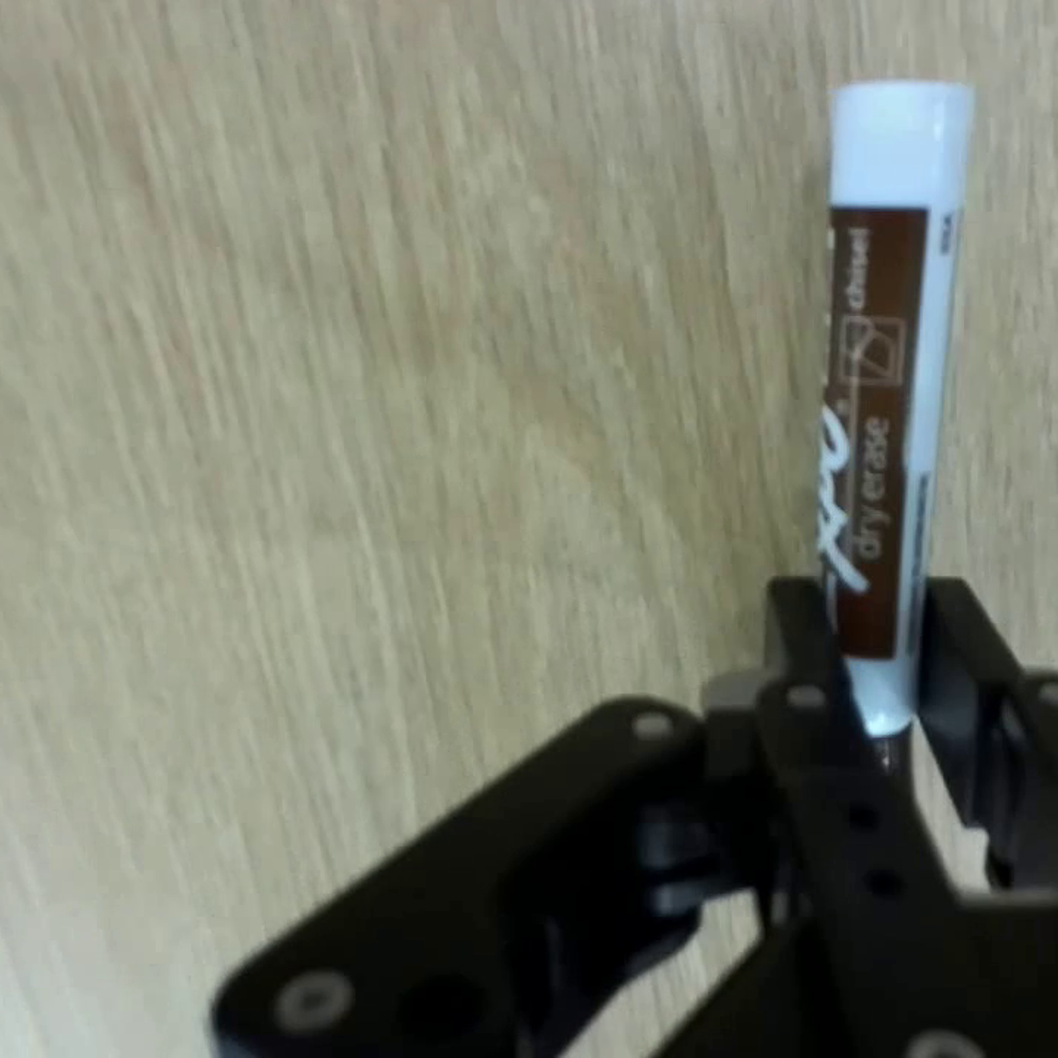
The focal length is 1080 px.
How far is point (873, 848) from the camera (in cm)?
9.3
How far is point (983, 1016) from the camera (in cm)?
7.3
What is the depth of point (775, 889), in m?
0.11
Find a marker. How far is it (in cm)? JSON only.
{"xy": [882, 369], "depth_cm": 14.0}
